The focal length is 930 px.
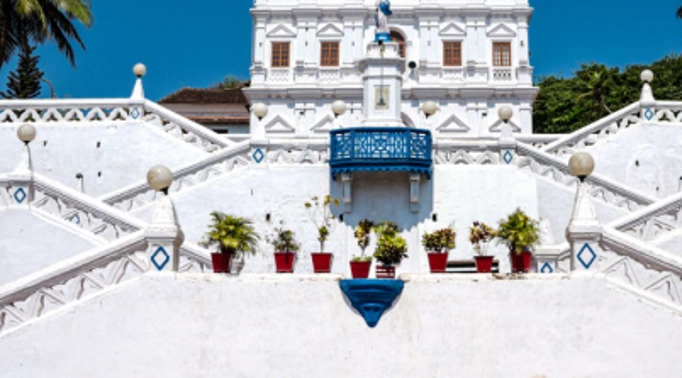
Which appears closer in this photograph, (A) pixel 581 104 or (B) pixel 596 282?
(B) pixel 596 282

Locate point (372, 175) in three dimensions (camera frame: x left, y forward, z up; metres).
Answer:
(-0.75, 21.48, 0.33)

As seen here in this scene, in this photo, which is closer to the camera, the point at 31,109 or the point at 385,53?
the point at 385,53

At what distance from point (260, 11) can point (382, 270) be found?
31.9 meters

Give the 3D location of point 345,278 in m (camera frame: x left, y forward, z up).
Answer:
(-0.08, 13.51, -1.29)

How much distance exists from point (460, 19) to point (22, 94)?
21.1 m

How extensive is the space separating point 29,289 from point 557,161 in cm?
1245

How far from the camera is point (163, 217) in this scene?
1399cm

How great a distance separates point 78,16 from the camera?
35.9 m

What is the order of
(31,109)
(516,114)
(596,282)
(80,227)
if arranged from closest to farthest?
(596,282)
(80,227)
(31,109)
(516,114)

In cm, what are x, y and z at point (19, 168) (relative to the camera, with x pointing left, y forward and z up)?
(676, 2018, 45)

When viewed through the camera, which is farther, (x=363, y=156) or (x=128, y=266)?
(x=363, y=156)

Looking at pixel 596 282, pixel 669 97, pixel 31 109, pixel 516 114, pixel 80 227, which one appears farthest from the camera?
pixel 669 97

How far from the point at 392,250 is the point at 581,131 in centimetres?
1352

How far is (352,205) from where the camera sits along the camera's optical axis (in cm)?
2139

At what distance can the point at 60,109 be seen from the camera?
93.1ft

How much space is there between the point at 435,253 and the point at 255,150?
8.34m

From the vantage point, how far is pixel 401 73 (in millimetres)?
23183

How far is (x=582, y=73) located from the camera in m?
56.3

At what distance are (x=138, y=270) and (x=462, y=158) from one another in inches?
397

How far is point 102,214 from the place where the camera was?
19485 mm

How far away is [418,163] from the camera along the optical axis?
68.1 ft

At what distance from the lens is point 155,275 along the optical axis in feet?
44.8
